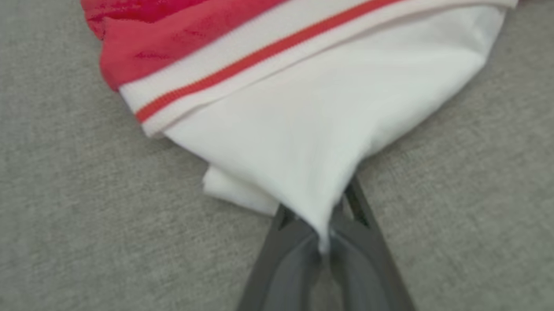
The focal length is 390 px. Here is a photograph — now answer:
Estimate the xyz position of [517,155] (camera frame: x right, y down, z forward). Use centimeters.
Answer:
(7.0, 0.0, 10.5)

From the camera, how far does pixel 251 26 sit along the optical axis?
0.398 ft

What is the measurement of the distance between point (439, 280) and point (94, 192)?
0.313 feet

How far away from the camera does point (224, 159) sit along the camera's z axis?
104mm

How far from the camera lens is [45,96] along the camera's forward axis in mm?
138

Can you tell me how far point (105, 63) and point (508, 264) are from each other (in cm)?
12.8

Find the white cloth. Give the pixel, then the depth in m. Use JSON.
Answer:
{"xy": [334, 124], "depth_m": 0.103}

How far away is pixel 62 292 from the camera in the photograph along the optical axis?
102 millimetres

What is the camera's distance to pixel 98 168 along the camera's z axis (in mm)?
120

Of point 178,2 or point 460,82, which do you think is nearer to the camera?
point 460,82

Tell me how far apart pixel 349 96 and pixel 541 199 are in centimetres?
6.1

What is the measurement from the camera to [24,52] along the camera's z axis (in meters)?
0.154

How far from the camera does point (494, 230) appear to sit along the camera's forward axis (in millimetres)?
96

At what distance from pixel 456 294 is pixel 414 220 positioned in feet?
0.068

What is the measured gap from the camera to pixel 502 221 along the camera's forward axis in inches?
3.81

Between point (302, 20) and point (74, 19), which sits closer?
point (302, 20)

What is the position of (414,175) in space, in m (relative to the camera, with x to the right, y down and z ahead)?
(0.039, 0.006, 0.106)

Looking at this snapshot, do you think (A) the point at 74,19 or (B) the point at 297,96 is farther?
(A) the point at 74,19
